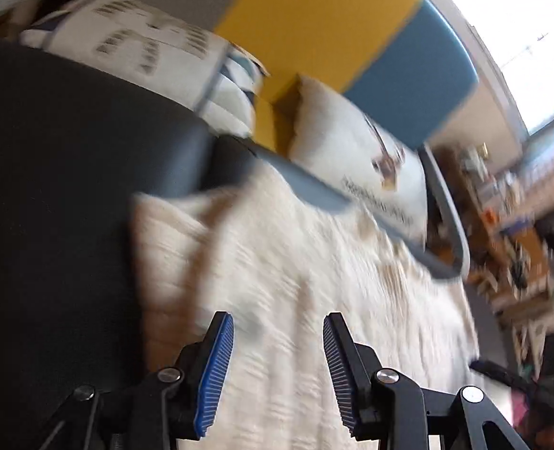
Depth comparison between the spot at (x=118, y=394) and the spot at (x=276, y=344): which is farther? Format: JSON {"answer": "spot at (x=276, y=344)"}
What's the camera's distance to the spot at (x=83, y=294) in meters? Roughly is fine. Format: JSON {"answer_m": 0.12}
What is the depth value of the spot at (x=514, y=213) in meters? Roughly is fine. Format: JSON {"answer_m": 1.09}
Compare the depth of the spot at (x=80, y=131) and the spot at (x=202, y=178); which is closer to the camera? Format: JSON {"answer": "spot at (x=80, y=131)"}
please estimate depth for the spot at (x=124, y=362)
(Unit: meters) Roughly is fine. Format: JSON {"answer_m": 0.11}
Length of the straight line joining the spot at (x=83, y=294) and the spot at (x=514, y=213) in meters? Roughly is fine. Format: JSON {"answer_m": 1.60}
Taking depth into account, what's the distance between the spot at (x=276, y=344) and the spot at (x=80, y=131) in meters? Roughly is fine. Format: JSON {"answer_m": 0.18}
